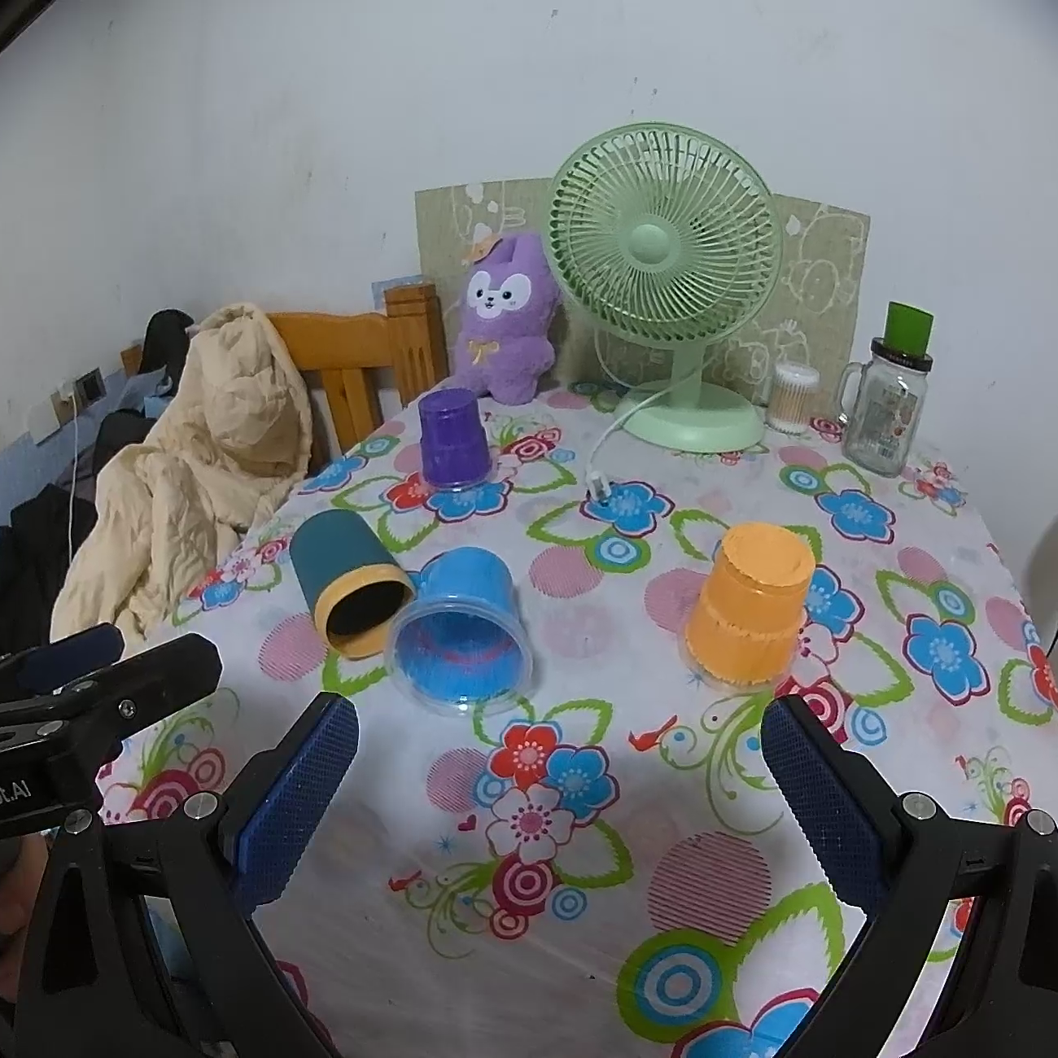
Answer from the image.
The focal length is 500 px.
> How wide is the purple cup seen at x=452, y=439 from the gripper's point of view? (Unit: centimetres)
Around 6.1 centimetres.
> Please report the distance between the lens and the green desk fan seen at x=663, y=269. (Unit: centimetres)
Around 35.8 centimetres.
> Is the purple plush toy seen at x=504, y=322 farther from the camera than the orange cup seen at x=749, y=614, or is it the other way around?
The purple plush toy.
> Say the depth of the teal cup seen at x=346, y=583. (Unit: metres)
Around 0.269 metres.
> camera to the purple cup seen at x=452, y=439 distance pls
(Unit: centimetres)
Around 41.8 centimetres.
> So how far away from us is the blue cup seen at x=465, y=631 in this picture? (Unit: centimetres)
Around 29.3 centimetres.
